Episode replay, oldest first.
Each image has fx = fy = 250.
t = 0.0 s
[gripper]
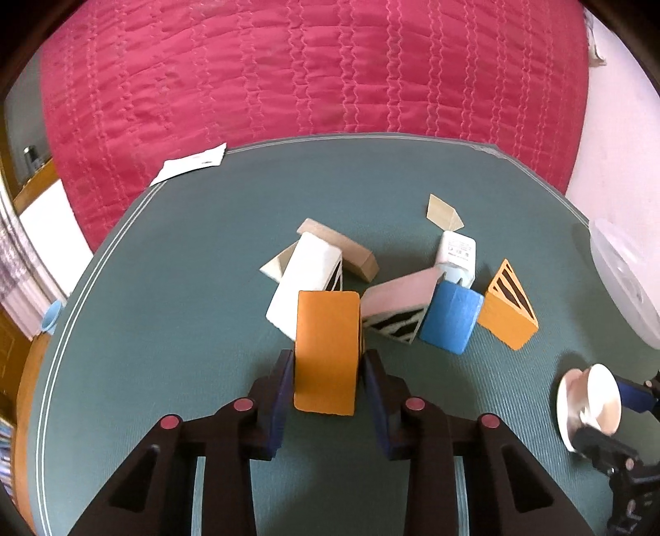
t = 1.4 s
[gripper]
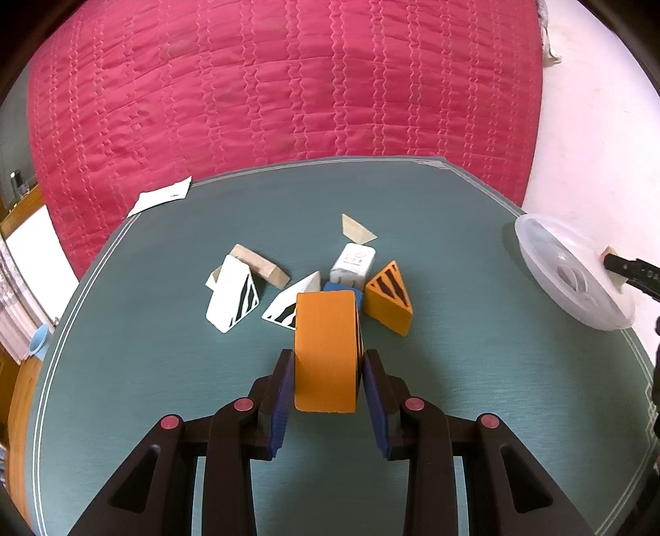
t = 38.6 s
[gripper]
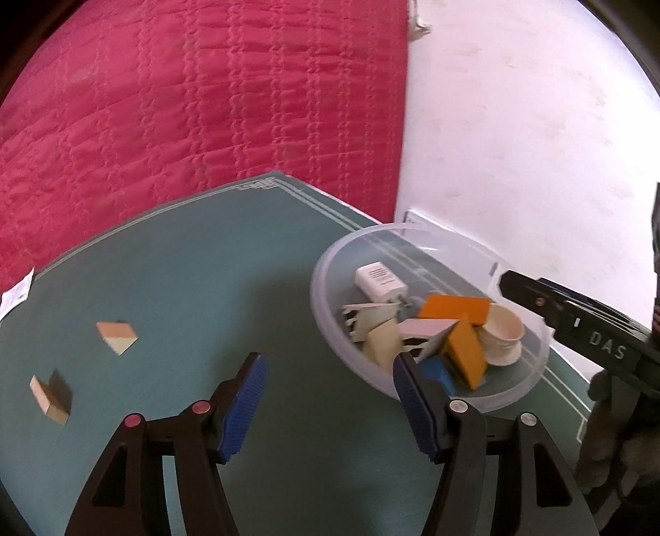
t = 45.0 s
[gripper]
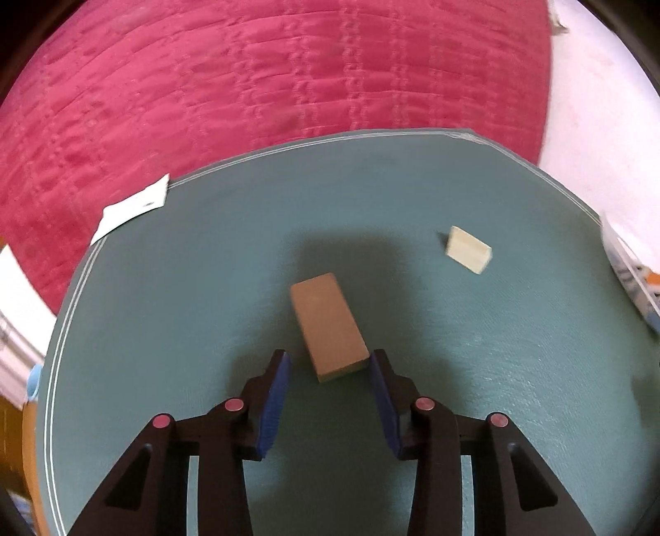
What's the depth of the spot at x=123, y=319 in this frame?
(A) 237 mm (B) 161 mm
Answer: B
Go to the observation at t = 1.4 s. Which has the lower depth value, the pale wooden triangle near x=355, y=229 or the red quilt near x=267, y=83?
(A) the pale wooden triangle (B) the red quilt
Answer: A
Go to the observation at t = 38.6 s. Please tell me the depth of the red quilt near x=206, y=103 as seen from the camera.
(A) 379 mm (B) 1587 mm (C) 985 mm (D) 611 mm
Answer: A
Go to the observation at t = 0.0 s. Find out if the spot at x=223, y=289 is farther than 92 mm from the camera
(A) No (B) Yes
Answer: B
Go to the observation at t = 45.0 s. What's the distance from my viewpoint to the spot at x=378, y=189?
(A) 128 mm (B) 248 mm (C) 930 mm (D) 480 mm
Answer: B
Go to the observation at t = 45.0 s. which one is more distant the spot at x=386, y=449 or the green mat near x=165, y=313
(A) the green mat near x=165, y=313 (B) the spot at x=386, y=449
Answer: A
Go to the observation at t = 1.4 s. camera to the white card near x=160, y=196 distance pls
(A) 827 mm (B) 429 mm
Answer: B
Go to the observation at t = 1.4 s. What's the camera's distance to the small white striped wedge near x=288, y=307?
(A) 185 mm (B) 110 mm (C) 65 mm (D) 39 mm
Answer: A
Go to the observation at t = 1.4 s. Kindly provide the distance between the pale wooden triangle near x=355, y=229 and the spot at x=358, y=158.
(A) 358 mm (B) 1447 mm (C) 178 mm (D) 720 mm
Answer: A
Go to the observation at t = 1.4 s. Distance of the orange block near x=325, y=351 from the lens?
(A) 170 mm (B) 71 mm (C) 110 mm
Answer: C
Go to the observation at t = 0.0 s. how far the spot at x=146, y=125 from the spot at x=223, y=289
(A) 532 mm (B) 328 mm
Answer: A
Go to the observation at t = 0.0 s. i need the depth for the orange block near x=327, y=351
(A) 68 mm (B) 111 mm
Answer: B
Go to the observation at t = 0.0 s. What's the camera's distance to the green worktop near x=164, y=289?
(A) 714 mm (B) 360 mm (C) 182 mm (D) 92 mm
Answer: C
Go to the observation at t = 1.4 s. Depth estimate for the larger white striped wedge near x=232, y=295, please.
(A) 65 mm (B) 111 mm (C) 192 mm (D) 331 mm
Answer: C
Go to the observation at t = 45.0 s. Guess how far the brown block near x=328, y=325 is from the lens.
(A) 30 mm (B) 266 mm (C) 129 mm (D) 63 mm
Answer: C
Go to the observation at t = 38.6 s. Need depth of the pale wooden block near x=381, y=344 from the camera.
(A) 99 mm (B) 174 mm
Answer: B
